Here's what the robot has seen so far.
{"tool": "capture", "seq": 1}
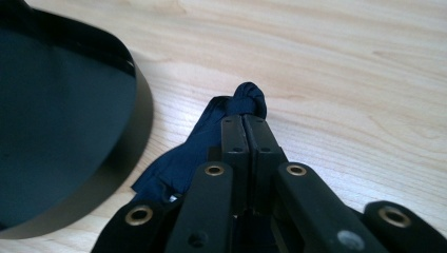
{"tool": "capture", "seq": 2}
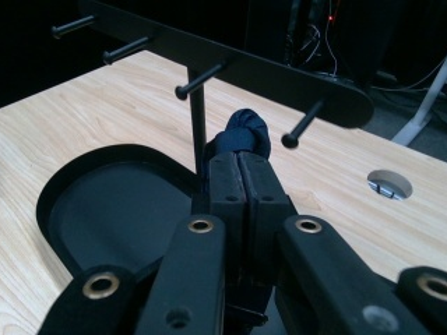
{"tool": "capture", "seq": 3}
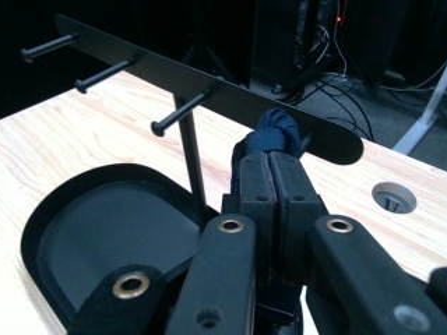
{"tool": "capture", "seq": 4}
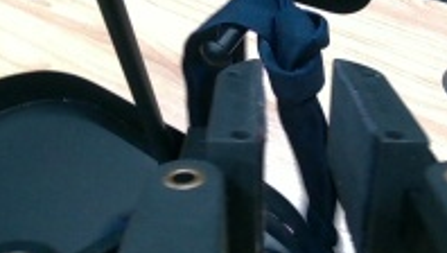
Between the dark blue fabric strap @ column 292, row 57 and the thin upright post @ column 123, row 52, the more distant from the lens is the thin upright post.
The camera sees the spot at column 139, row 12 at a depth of 0.45 m.
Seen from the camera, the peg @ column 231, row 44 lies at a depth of 0.10 m.
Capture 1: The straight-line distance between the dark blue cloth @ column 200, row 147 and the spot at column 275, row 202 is 0.07 m.
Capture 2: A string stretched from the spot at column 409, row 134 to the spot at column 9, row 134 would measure 1.53 m.
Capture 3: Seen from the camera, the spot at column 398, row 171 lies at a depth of 0.37 m.
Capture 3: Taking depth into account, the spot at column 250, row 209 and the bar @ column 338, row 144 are 0.08 m apart.
